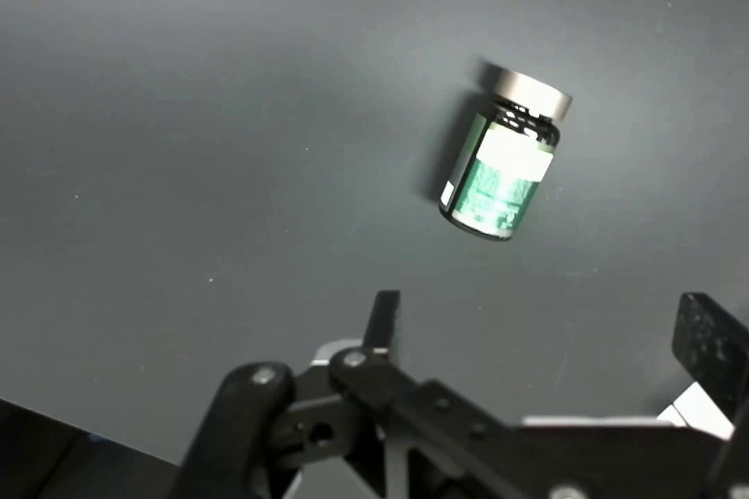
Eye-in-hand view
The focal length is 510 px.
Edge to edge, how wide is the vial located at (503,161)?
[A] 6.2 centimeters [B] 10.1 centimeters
A
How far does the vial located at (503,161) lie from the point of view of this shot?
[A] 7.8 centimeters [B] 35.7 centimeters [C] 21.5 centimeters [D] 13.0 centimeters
B
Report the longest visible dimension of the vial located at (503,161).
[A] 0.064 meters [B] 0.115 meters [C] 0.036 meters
B
